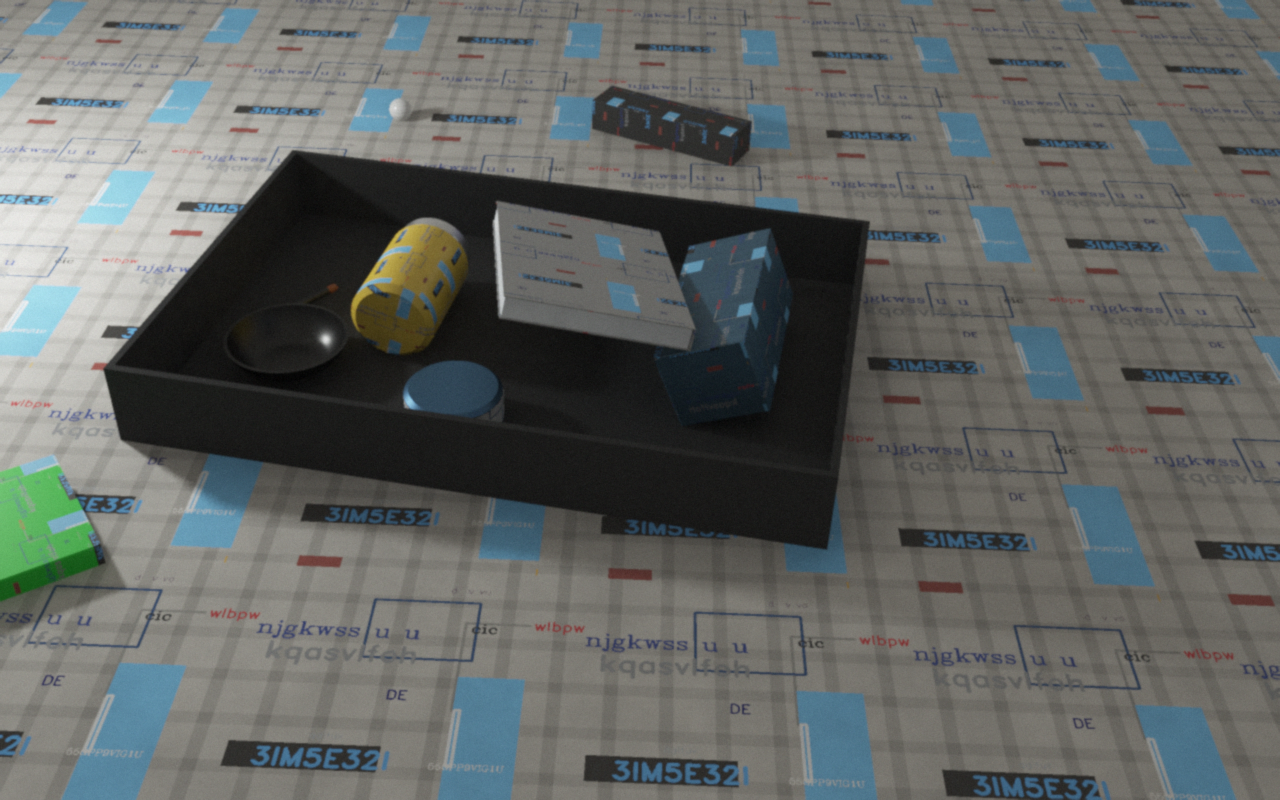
Input: What is the distance between the camera and the ball at (400, 109)?
a. 364 centimeters
b. 801 centimeters
c. 166 centimeters
Output: c. 166 centimeters
Input: What distance is the box at (671, 125) from the camera at?
a. 260 centimeters
b. 418 centimeters
c. 162 centimeters
Output: c. 162 centimeters
Input: At what distance from the camera does the book at (588, 277) appear?
a. 307 centimeters
b. 192 centimeters
c. 121 centimeters
d. 490 centimeters
Output: c. 121 centimeters
